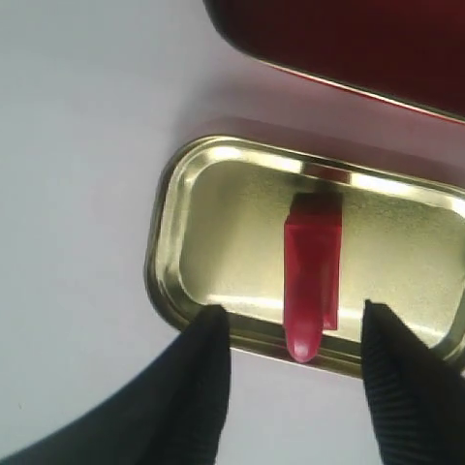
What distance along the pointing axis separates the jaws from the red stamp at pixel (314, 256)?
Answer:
About 5cm along the axis.
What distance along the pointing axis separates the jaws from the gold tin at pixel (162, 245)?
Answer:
About 8cm along the axis.
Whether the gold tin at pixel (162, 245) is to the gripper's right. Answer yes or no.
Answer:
no
